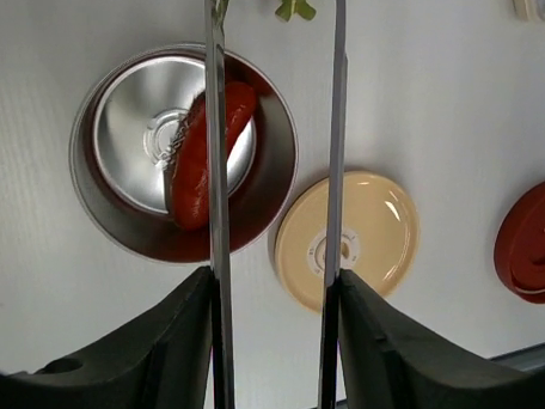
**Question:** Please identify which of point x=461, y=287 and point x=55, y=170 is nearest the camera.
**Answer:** point x=55, y=170

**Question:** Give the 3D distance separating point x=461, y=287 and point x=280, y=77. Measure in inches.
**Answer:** 9.8 inches

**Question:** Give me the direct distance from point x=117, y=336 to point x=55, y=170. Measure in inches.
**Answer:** 8.6 inches

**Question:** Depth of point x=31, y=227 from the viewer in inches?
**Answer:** 11.2 inches

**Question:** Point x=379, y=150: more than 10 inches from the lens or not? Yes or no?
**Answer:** yes

